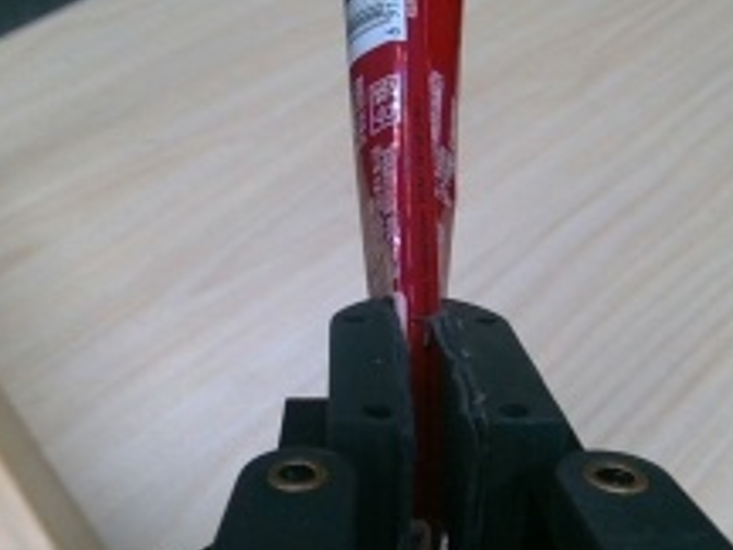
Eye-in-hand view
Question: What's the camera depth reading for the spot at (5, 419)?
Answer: Approximately 20.9 centimeters.

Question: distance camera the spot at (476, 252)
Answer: It's roughly 27.9 centimeters from the lens.

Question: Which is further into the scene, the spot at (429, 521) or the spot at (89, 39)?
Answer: It's the spot at (89, 39).

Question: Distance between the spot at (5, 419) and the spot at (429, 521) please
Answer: Estimated: 16.2 centimeters.

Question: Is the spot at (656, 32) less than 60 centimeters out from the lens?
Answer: Yes.

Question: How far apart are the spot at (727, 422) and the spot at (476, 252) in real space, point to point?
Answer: It comes to 10.4 centimeters.

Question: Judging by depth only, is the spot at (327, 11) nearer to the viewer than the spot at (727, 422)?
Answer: No.

